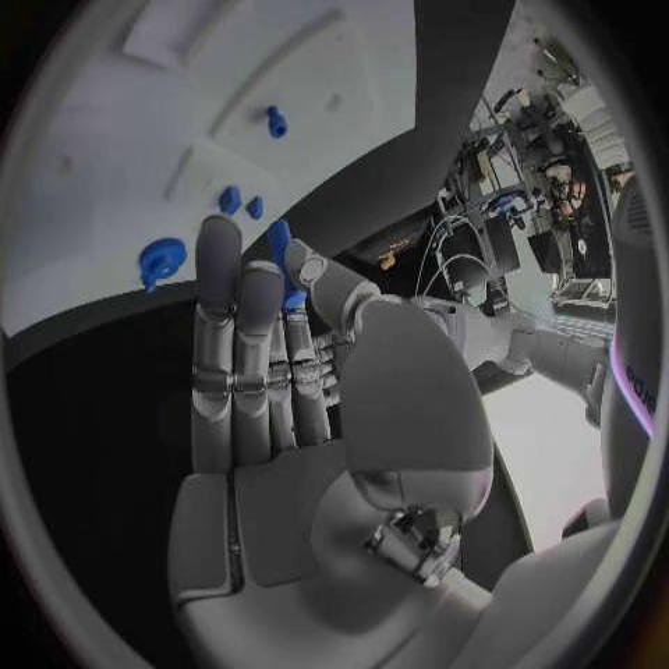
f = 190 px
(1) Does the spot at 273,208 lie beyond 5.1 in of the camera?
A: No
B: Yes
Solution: B
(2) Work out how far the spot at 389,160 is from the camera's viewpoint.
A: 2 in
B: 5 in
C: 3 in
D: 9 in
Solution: D
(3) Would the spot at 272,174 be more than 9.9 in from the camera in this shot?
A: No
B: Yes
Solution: A
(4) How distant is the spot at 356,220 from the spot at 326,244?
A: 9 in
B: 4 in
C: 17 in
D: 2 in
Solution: B
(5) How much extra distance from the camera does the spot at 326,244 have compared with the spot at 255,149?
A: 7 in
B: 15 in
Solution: B
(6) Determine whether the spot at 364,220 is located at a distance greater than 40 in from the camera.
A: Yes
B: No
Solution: B
